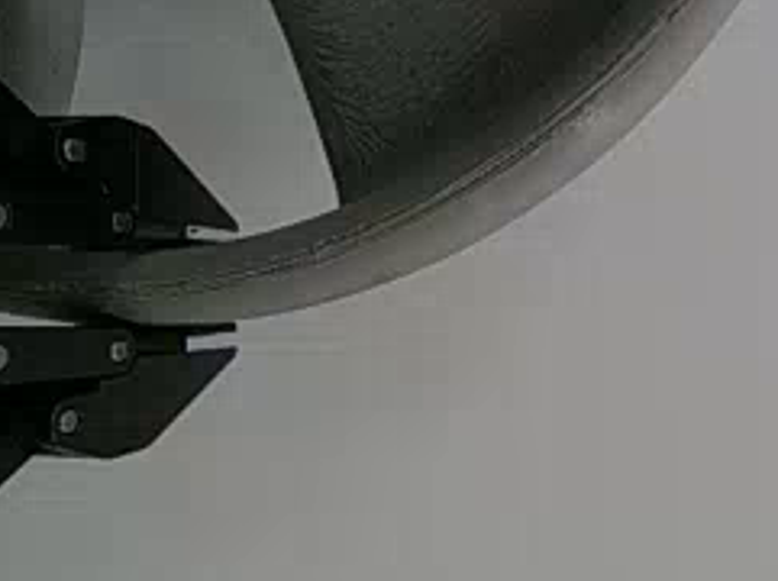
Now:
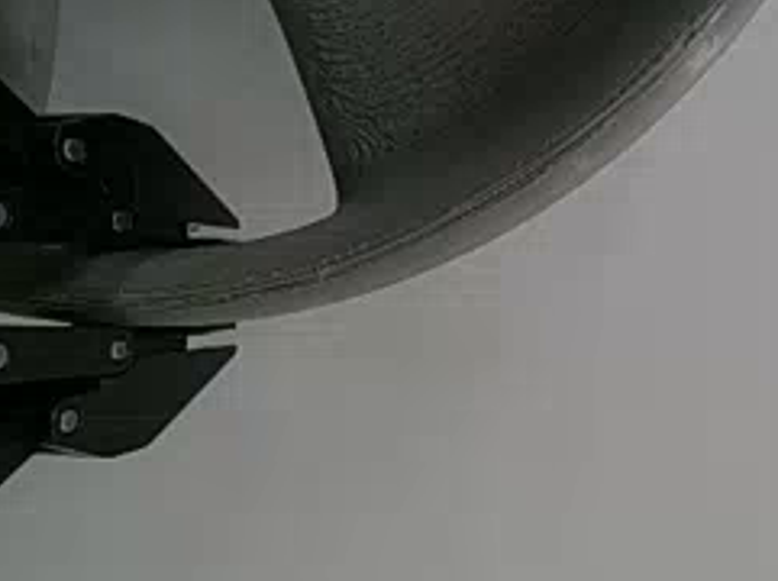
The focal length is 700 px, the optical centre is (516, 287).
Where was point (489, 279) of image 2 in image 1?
[397, 366]
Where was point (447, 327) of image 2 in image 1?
[353, 400]
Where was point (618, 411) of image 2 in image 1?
[485, 504]
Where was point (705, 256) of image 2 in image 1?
[582, 384]
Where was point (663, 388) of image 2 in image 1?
[527, 492]
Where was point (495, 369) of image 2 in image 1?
[387, 445]
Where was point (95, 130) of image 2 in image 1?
on the gripper
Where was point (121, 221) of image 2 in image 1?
on the gripper
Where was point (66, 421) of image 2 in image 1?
on the gripper
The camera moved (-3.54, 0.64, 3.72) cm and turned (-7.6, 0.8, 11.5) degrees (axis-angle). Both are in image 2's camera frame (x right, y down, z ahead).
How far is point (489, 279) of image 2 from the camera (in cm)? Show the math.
Same point in image 1: (397, 366)
Lens distortion: small
Without the rotation = (397, 366) rotated by (7.6, -0.8, -11.5) degrees = (397, 296)
Disparity in x = 397 − 489 = -92 px
Pixels from centre = 397 − 516 = -119 px
Depth = (focal length × move right − pixels from centre × move ahead) ÷ disparity = (700 × (-3.54) − (-119) × 3.72) ÷ (-92) = (-2478 − (-442.68)) ÷ (-92) = -2035.32 ÷ (-92) = 22.1 cm
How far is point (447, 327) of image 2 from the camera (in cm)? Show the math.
Same point in image 1: (353, 400)
Lens distortion: small
Without the rotation = (353, 400) rotated by (7.6, -0.8, -11.5) degrees = (362, 338)
Disparity in x = 362 − 447 = -85 px
Pixels from centre = 362 − 516 = -154 px
Depth = (focal length × move right − pixels from centre × move ahead) ÷ disparity = (700 × (-3.54) − (-154) × 3.72) ÷ (-85) = (-2478 − (-572.88)) ÷ (-85) = -1905.12 ÷ (-85) = 22.4 cm
